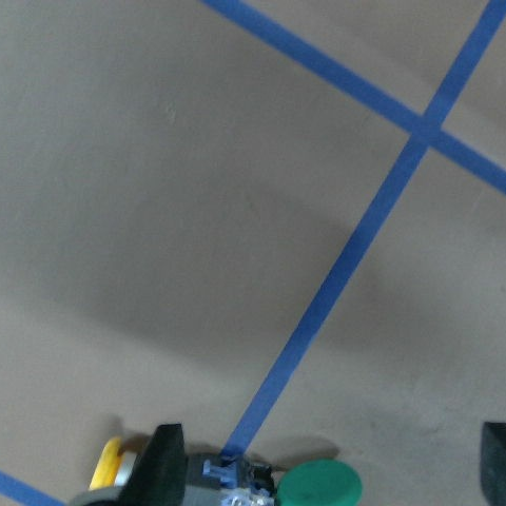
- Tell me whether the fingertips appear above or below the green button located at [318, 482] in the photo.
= above
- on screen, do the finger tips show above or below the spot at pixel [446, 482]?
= above
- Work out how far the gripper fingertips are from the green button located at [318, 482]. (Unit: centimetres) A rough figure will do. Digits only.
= 7
